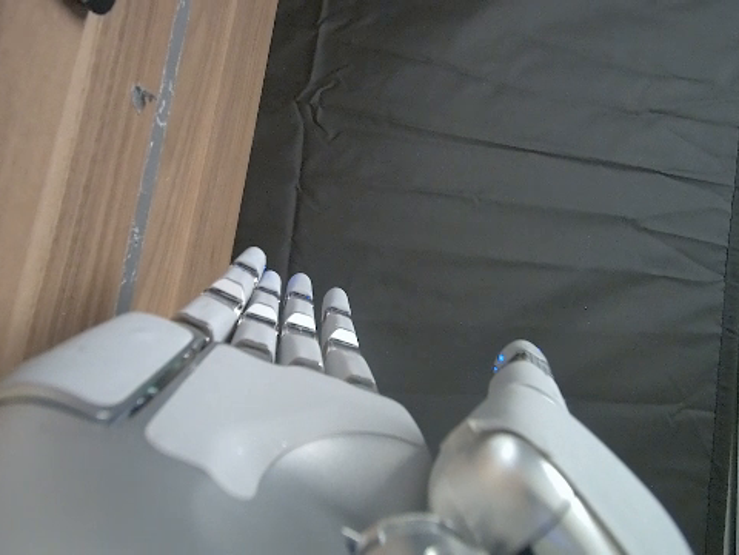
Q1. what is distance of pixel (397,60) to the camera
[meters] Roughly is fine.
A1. Around 0.56 m.

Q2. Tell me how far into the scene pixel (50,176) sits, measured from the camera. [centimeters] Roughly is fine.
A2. Around 14 cm.

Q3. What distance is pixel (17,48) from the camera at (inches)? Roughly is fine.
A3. Around 5 in.

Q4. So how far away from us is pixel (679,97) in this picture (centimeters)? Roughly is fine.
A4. Around 66 cm.

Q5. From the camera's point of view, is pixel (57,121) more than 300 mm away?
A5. No.

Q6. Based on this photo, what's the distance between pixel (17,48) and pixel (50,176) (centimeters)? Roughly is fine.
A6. Around 5 cm.

